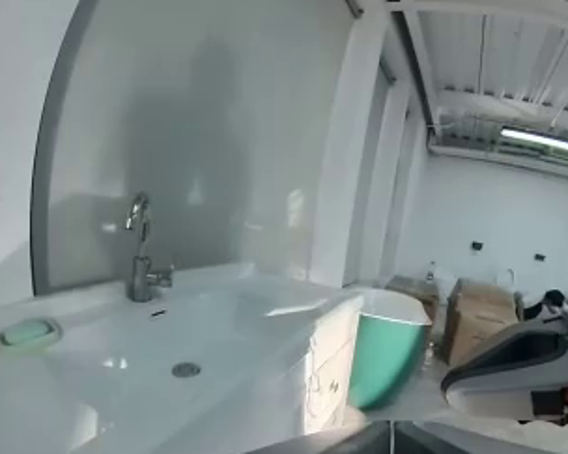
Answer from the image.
Prompt: The point at (167, 167) from the point at (509, 193), distance, in inches?
Response: Estimated: 183.3 inches.

Prompt: The point at (271, 284) from the point at (432, 94), distance, in inches?
Response: Estimated: 126.2 inches.

Prompt: The point at (314, 312) from the point at (404, 260), distance, in inches?
Response: Estimated: 153.9 inches.

Prompt: Looking from the camera, how much further away is the point at (404, 260) than the point at (271, 284), in inches?
Response: Around 125.1 inches, I think.

Prompt: Guess how far the point at (509, 193) is from the lens. In inches, please.
Response: Close to 139.9 inches.

